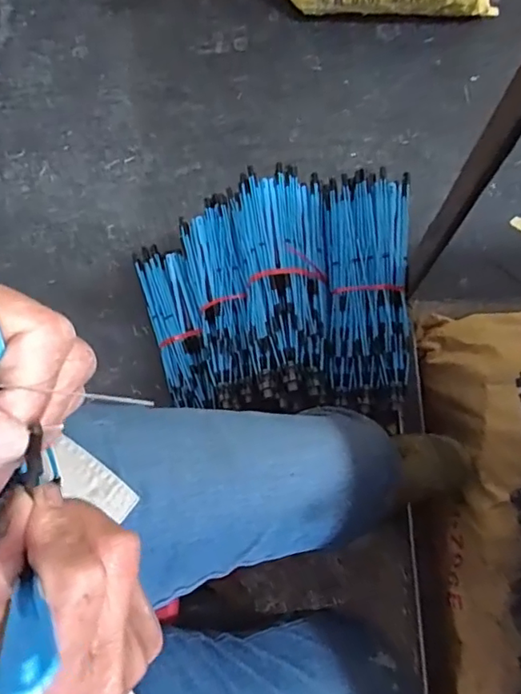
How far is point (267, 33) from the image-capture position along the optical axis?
1155 mm

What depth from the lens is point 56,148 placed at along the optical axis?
3.645ft

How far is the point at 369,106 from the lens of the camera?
1.119m

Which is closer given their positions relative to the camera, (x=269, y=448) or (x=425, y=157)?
(x=269, y=448)

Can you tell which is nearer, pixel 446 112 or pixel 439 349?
pixel 439 349

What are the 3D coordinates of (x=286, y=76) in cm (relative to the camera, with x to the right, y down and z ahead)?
(5.3, -54.1, 112.1)

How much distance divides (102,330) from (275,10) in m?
0.761

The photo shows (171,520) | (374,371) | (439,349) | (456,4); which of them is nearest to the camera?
(171,520)

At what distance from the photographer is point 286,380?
70.8 cm

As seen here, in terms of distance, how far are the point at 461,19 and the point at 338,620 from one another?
1.165m

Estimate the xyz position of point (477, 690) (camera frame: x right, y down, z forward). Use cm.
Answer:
(28.1, 44.5, 72.5)

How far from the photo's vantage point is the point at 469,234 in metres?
1.063

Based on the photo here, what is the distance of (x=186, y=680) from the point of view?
40.4 cm

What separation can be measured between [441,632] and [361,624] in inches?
18.71

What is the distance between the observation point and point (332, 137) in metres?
1.117

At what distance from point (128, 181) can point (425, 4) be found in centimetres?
66.4

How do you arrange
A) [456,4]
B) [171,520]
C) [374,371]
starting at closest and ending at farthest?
[171,520], [374,371], [456,4]

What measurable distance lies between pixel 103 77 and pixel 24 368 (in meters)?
1.164

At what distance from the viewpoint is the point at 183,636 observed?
435 mm

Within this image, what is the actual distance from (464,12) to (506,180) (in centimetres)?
33.3

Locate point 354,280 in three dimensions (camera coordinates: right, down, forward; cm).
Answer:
(12.5, -8.9, 74.9)

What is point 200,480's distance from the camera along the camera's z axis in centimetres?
40.4

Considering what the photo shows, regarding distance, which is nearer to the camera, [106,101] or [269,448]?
[269,448]
